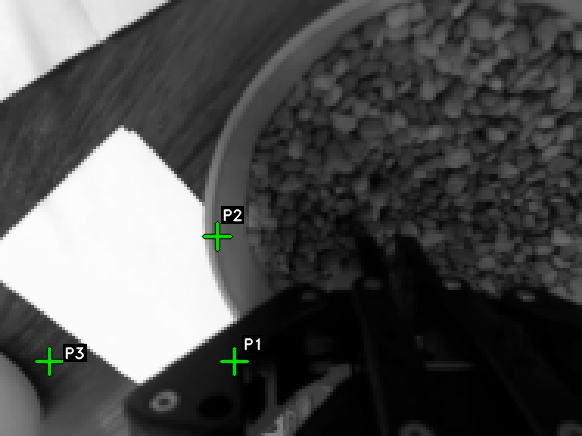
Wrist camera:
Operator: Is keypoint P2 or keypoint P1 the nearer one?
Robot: Keypoint P1, by the look of it.
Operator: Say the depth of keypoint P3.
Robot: It's 28.0 cm away.
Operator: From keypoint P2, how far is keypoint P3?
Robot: That's roughly 18.8 cm.
